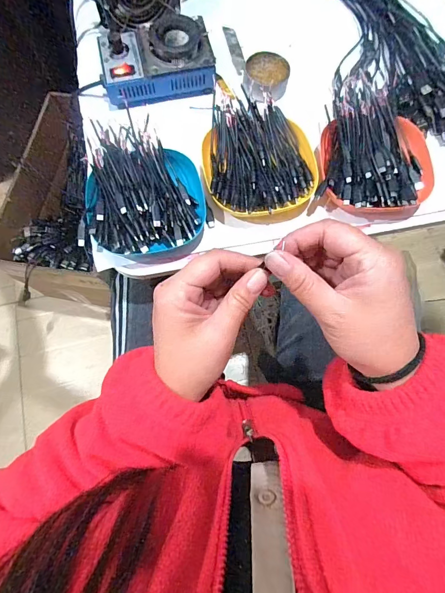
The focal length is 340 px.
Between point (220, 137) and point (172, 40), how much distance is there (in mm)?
152

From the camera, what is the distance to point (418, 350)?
0.747 ft

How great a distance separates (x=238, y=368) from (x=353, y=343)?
26.32 inches

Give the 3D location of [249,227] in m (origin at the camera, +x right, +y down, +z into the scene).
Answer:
(0.034, -0.087, 0.435)

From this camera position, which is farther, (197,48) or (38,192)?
(38,192)

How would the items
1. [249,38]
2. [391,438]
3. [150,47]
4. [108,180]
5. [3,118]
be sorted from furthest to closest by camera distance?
1. [3,118]
2. [249,38]
3. [150,47]
4. [108,180]
5. [391,438]

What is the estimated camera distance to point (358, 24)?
525 mm

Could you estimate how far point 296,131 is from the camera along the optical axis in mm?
441

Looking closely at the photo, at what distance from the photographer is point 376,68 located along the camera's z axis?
1.631 ft

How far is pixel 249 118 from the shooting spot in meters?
0.435

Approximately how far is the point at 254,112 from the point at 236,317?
0.321 m

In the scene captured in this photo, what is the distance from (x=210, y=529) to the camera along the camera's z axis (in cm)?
21.8

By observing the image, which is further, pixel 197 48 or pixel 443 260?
pixel 443 260

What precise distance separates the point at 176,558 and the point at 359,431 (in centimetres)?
14.4

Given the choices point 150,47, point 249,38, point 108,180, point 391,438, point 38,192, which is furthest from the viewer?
point 38,192

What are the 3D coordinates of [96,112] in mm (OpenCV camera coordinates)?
(-179, -262, 489)

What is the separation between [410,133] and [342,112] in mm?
94

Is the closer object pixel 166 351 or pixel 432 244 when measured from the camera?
pixel 166 351

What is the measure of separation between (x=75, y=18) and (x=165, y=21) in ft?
0.596

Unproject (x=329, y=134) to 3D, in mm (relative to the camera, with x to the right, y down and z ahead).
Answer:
(136, -205, 435)

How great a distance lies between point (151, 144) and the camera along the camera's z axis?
422 mm

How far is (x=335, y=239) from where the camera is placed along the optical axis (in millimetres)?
225

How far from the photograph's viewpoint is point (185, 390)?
238mm
